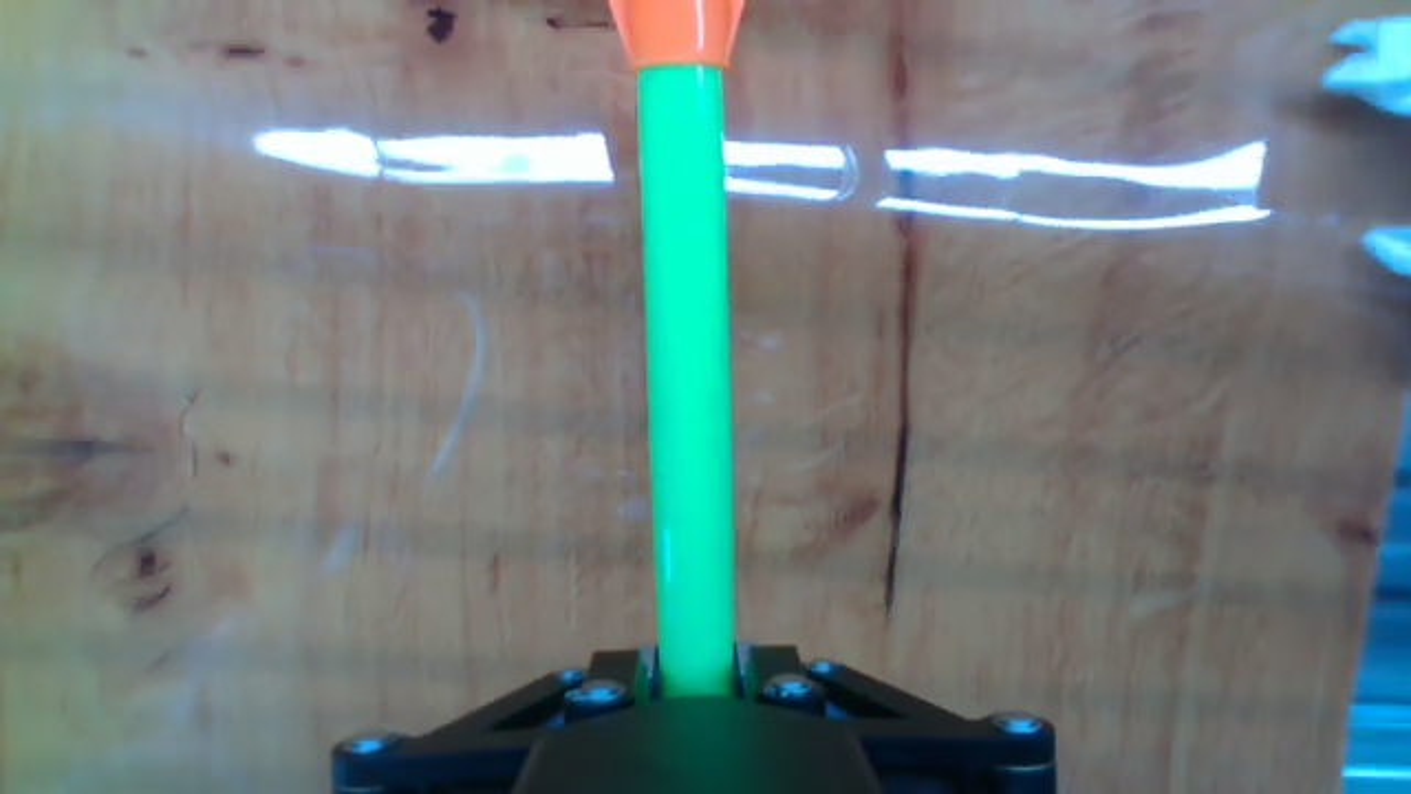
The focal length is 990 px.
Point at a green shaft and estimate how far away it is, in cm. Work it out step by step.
Position in the image: (677, 89)
Edge pixels: (649, 382), (728, 380)
Size in pixels = sqrt((728 - 649)**2 + (382 - 380)**2) = 79 px
Physical size ~ 1.1 cm
Distance from the camera = focal length * physical size / size in pixels = 990 * 1.1 / 79 = 13.8 cm
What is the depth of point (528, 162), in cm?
29.3
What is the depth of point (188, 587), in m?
0.303
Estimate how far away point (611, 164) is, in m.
0.295
